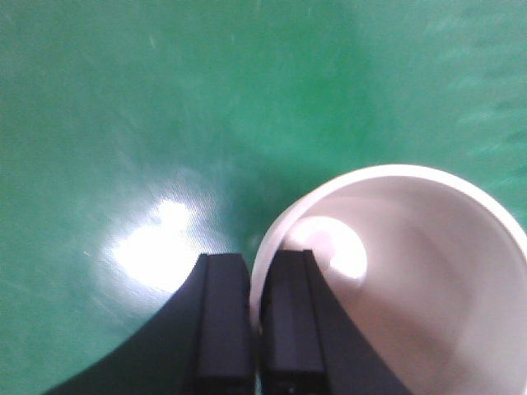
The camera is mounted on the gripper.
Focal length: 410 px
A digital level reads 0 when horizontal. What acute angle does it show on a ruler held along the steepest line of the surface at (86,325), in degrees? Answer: Roughly 0 degrees
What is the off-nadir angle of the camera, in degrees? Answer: Roughly 7 degrees
